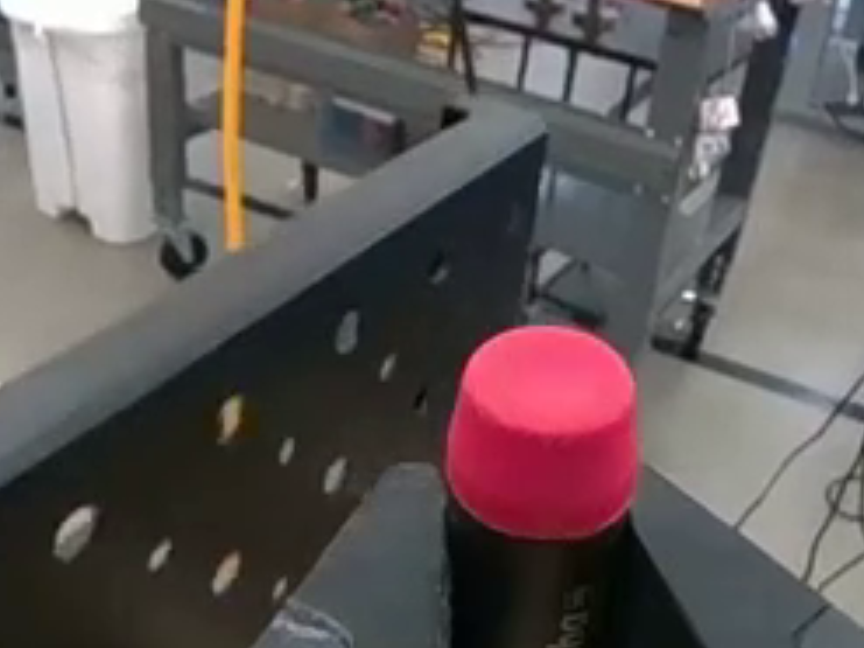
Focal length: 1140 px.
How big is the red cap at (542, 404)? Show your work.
Physical span ≈ 1.8 cm
Endpoints: (542, 327), (542, 541)
Span in the image = 541 − 327 = 214 px
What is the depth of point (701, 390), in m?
2.575
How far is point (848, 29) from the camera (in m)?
4.245
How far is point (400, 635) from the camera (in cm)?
6.9
